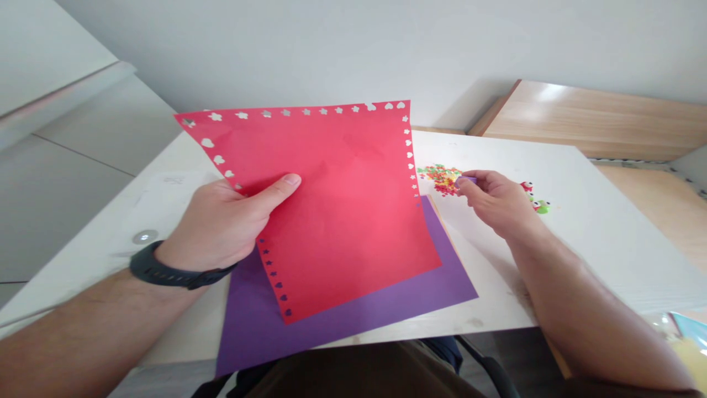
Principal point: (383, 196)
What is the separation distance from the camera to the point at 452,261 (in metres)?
0.259

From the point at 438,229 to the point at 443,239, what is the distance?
0.021m

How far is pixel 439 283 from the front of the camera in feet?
0.775

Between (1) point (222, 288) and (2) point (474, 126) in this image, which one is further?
(2) point (474, 126)

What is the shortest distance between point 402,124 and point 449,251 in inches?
9.76

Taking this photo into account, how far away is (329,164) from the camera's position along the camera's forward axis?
0.205 metres

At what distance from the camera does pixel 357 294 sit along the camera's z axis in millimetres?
215

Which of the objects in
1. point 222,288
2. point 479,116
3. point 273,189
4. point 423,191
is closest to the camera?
point 273,189

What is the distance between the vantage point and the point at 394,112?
0.650 ft

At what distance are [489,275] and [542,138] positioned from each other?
3.626ft

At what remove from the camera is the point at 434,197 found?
1.072 feet

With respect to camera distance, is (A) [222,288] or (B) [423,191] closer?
(A) [222,288]

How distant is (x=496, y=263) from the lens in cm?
26.9

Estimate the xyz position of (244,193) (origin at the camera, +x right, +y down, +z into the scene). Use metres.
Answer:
(-0.143, -0.004, 0.177)

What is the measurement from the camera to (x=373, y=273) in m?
0.222

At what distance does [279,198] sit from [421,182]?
25.4 cm

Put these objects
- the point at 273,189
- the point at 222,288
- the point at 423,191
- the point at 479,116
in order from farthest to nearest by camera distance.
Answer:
the point at 479,116
the point at 423,191
the point at 222,288
the point at 273,189

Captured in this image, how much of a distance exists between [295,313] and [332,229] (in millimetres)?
130

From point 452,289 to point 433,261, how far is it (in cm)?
5.2

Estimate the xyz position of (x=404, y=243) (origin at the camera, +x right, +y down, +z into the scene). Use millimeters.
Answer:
(30, 86, 239)

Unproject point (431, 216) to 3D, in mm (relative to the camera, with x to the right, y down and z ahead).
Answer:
(84, 46, 301)

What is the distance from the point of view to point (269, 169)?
0.181m

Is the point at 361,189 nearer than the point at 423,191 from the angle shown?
Yes
